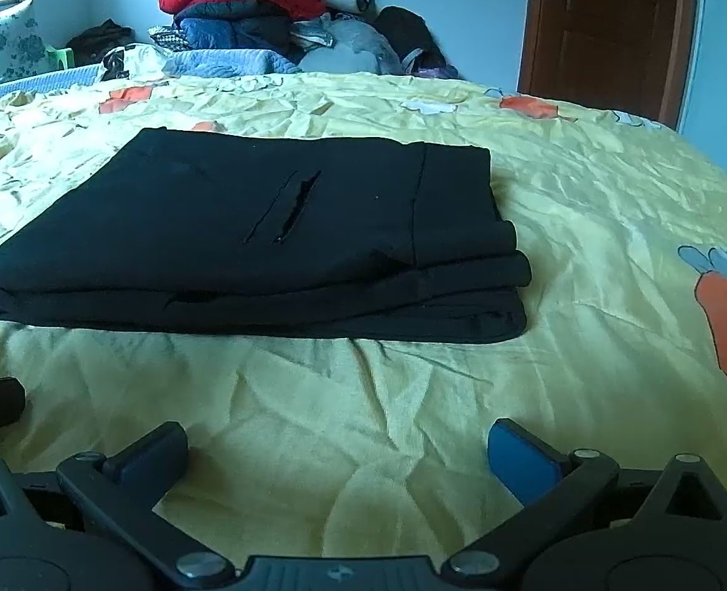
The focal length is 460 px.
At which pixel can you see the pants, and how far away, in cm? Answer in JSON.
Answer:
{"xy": [244, 250], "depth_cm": 18.4}

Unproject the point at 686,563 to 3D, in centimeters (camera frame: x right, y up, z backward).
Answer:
(4.8, -3.8, -4.7)

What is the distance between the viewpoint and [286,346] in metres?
0.175

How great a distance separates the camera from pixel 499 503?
121 mm

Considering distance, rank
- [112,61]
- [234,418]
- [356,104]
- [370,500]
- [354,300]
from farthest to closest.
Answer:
[112,61]
[356,104]
[354,300]
[234,418]
[370,500]

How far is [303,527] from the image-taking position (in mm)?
114

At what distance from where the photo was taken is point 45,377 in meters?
0.153

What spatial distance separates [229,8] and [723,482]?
191.1cm

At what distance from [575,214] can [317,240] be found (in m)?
0.167

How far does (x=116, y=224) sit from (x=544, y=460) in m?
0.212

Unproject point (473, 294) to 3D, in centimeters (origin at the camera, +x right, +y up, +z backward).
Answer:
(4.4, 0.0, -18.0)

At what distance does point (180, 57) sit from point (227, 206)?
0.981 m

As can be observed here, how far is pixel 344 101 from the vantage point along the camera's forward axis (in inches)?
19.57

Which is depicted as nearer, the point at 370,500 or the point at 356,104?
the point at 370,500

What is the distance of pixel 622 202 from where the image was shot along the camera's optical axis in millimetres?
306

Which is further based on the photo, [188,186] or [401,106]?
[401,106]

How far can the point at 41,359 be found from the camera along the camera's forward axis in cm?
16.0

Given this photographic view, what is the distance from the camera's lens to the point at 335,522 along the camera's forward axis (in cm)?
11.6
